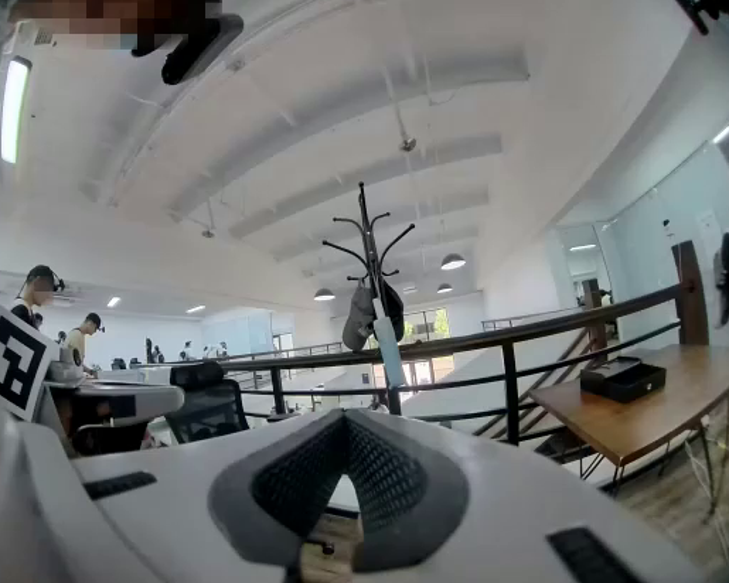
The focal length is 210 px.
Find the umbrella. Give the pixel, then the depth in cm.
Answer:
(389, 355), 75.4 cm

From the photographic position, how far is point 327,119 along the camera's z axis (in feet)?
7.656

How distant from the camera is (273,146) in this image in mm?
2522

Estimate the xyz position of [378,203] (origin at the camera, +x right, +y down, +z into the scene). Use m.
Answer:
(0.305, -1.809, 4.258)

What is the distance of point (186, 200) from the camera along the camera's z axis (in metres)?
2.809

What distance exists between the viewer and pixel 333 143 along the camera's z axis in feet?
9.164

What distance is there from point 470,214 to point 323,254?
380.5 centimetres

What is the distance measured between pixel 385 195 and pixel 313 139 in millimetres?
1837

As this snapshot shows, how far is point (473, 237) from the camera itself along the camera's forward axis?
17.956 feet

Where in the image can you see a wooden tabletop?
(661, 399)

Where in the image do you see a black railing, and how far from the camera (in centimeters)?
[538, 328], 93.5 centimeters

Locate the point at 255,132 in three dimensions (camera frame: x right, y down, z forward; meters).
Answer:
(-1.350, -2.102, 2.239)

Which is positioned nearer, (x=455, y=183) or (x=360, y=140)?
(x=360, y=140)

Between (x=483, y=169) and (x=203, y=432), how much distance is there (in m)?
5.177

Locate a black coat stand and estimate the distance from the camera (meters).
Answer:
[375, 259], 0.920 meters

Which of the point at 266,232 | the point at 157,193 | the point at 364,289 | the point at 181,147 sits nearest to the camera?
the point at 364,289

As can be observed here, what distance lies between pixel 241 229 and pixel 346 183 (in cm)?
243.8

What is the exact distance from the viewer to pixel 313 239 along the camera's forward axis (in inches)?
203.21

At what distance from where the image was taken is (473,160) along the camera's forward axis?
3.346 metres

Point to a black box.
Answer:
(620,378)

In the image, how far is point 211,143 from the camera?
212.3cm

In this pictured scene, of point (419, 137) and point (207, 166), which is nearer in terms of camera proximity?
point (207, 166)
